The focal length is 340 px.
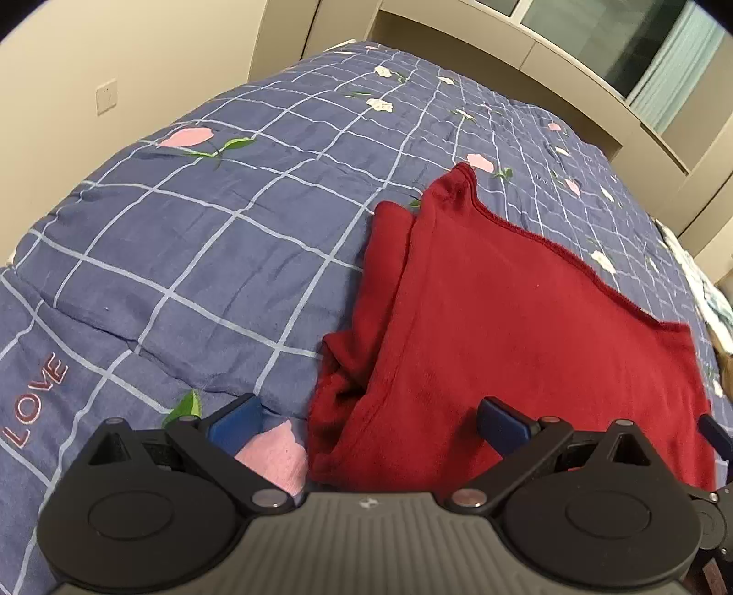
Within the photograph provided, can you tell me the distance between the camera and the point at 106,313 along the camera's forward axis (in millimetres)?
135

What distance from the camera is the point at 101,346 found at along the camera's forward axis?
0.417 ft

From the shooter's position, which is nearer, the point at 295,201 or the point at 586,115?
the point at 295,201

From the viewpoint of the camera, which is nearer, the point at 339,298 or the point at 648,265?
the point at 339,298

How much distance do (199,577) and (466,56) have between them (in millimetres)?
1774

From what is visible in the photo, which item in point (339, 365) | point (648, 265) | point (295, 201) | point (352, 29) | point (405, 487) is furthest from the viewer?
point (352, 29)

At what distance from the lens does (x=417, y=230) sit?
0.680 feet

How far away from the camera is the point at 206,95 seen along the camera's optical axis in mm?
1121

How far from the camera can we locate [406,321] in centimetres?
16.4

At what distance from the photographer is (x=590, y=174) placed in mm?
661

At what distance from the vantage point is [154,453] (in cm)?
7.9

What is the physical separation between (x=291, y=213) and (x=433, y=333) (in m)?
0.125

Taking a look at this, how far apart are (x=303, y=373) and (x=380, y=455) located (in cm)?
5.4

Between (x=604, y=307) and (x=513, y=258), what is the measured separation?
12.3cm

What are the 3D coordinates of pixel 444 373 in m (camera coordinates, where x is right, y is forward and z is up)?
(0.036, 0.159, -0.027)

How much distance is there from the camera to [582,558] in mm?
37

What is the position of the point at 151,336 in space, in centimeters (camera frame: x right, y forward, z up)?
(-10.5, 14.0, -0.9)

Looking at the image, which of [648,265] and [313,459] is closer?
[313,459]

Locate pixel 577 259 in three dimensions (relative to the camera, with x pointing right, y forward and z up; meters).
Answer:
(0.200, 0.281, 0.057)

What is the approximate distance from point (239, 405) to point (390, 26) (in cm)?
175.8

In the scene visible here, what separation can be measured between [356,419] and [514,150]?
1.913 ft

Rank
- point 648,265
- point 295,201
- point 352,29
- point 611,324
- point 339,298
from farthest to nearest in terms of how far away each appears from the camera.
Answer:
1. point 352,29
2. point 648,265
3. point 611,324
4. point 295,201
5. point 339,298

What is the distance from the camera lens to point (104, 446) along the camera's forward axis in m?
0.069
